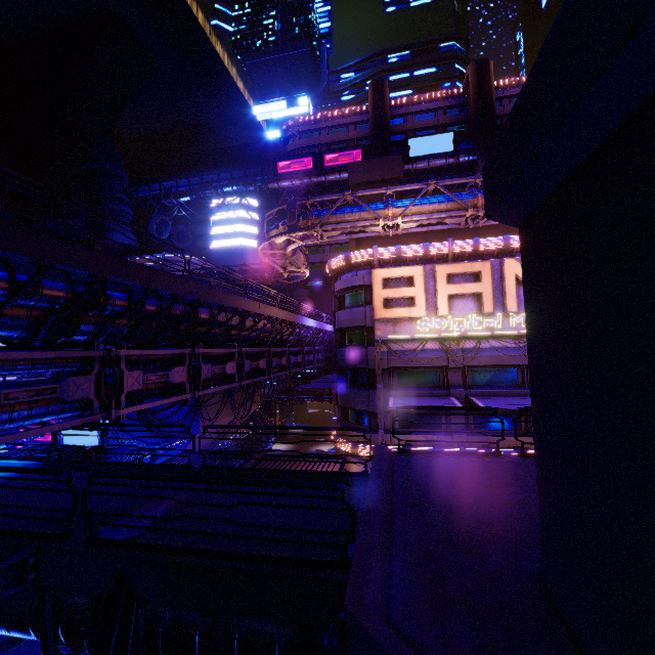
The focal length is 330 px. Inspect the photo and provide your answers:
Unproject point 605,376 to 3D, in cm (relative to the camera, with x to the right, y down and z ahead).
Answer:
(216, 38, 255)

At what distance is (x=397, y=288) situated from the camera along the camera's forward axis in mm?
21625

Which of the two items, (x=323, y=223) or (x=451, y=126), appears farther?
(x=451, y=126)

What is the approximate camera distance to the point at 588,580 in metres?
2.91

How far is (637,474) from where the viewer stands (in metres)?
2.26

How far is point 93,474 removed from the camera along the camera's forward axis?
19.8 ft

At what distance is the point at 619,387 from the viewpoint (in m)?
2.39

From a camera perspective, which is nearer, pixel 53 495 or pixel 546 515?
pixel 546 515

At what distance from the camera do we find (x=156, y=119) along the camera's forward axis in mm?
72188

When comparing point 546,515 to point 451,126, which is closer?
point 546,515

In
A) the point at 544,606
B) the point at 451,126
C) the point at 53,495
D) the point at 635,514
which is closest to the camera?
the point at 635,514

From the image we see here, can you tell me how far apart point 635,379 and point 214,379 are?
19286 mm

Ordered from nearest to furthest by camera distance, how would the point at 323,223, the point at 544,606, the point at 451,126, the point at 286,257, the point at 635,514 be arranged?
the point at 635,514 < the point at 544,606 < the point at 323,223 < the point at 286,257 < the point at 451,126

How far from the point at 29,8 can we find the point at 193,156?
2821cm

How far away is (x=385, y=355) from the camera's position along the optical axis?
23094 millimetres

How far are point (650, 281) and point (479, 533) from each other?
4579mm

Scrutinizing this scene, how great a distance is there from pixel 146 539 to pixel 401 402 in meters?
15.7

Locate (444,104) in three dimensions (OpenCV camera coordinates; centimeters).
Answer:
(1942, -3689, 5428)

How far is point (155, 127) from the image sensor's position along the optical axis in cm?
7475

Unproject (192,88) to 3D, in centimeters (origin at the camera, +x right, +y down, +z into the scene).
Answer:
(-2656, -4716, 6462)

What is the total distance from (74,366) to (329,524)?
9827mm

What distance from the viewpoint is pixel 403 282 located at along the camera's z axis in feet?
72.8

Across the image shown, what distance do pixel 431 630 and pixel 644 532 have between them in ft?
7.65
